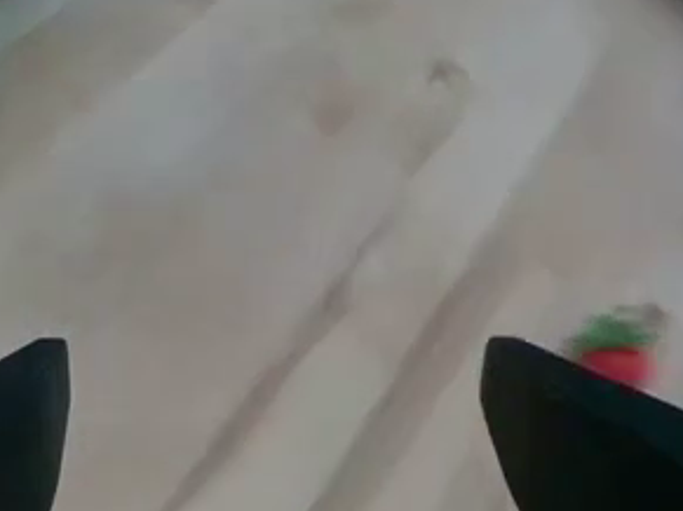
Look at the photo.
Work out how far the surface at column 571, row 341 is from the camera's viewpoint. 41.2 centimeters
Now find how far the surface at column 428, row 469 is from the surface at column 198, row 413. 10.7 centimeters
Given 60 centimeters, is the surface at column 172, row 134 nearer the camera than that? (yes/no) yes
